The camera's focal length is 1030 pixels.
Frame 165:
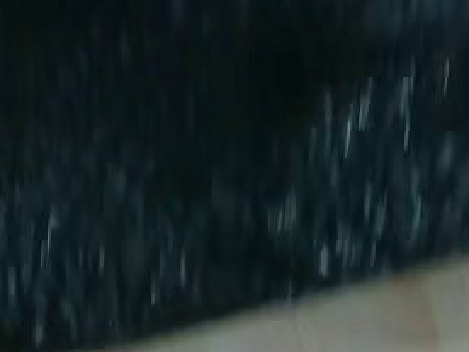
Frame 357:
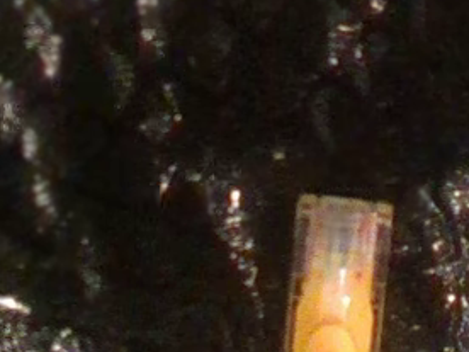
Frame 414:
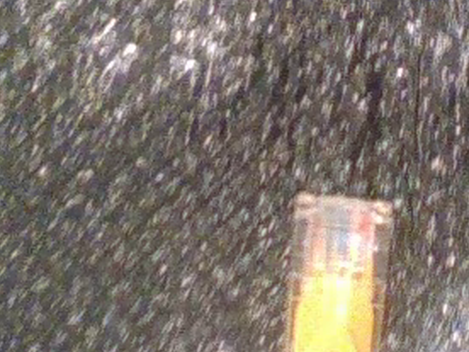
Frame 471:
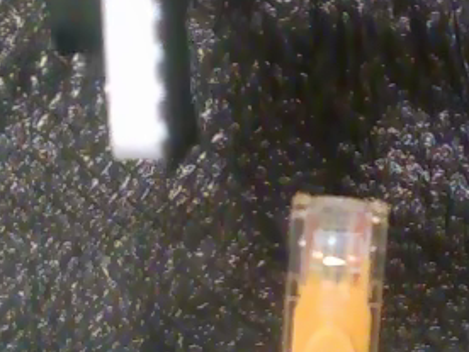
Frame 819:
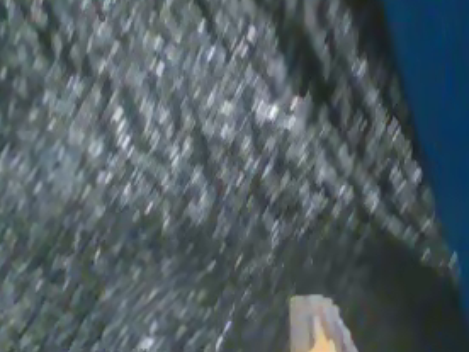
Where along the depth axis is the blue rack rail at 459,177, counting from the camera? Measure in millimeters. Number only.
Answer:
490
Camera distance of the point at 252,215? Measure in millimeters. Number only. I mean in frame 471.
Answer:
404
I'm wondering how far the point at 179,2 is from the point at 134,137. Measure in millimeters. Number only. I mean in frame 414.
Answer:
46
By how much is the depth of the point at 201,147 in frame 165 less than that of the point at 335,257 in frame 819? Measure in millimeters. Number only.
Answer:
130
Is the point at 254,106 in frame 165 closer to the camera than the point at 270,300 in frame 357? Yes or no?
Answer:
No
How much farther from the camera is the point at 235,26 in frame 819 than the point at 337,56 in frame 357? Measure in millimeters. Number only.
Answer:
348
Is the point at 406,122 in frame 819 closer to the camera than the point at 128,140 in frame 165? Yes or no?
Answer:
No
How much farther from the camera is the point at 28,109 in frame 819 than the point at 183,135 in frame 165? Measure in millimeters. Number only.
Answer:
103
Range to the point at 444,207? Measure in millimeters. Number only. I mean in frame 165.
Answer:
325
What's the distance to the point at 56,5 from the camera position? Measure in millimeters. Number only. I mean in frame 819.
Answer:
445
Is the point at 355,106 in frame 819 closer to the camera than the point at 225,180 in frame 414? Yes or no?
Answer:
No
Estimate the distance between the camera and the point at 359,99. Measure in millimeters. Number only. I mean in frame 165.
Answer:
323
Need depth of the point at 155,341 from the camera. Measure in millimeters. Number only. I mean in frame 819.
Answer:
442
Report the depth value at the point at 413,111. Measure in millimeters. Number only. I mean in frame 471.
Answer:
396
